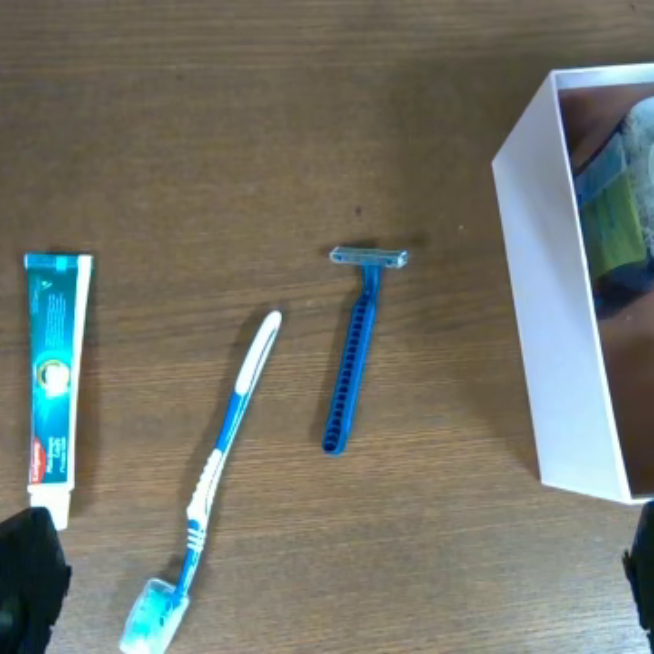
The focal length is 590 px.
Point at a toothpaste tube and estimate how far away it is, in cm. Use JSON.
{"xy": [57, 271], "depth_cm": 31.9}
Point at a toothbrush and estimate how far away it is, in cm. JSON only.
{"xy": [162, 602], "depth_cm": 29.0}
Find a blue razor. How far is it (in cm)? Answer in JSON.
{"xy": [373, 260], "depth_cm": 32.9}
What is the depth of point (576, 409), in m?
0.27
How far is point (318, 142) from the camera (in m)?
0.35
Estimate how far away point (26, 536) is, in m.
0.09
